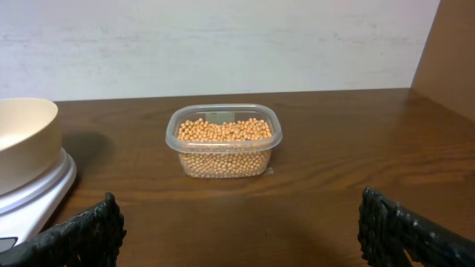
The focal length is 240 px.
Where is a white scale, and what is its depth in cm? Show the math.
Pixel: (28, 203)
Edges: (21, 186), (47, 219)
Span in the image = sqrt((47 - 21)^2 + (219 - 186)^2) = 42 px
True span: about 5.0 cm
Depth = focal length * true span / span in the image = 240 * 5.0 / 42 = 28.6 cm
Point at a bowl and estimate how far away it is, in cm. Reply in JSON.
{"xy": [24, 145], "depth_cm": 25.5}
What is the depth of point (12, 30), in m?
0.487
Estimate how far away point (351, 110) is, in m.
0.543
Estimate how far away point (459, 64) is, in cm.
52.8
